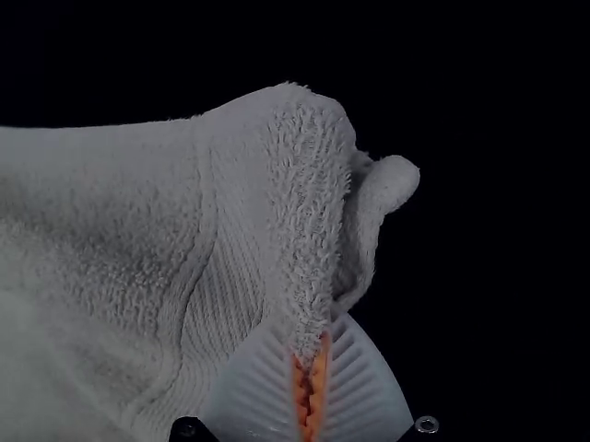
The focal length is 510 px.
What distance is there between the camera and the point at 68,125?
249mm
